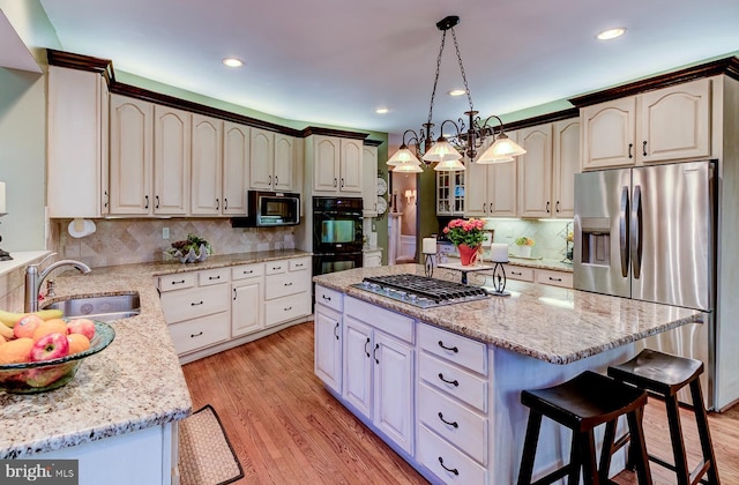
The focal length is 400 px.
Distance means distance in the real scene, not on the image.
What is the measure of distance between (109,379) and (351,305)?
1548mm

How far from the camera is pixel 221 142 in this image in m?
4.09

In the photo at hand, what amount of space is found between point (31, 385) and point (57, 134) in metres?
2.23

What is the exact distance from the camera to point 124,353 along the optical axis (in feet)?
4.51

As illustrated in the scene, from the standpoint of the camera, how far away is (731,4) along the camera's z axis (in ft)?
7.71

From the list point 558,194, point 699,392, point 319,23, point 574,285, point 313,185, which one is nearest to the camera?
point 699,392

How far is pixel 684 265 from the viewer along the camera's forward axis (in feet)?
9.09

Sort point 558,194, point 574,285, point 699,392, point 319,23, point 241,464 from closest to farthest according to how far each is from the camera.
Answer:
point 699,392
point 241,464
point 319,23
point 574,285
point 558,194

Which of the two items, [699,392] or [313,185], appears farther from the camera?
[313,185]

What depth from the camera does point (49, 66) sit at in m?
2.53

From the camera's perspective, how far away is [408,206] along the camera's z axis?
989cm

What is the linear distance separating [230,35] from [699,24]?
315 centimetres

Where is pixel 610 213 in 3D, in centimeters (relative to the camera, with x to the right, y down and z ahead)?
(192, -23, 315)

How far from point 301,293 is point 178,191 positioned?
1.81 metres

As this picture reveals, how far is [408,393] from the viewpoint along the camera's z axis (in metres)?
2.08

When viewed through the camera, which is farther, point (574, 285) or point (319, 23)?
point (574, 285)

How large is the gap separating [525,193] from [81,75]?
405 cm

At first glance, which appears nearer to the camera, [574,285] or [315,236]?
[574,285]

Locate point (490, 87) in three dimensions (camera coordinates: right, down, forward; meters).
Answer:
(1.19, -1.53, 3.89)

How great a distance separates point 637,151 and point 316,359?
2.96 metres

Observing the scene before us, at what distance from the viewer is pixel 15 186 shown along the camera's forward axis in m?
2.31

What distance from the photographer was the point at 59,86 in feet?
8.45

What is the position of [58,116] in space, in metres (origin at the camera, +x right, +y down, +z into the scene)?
(-2.03, -0.82, 2.58)
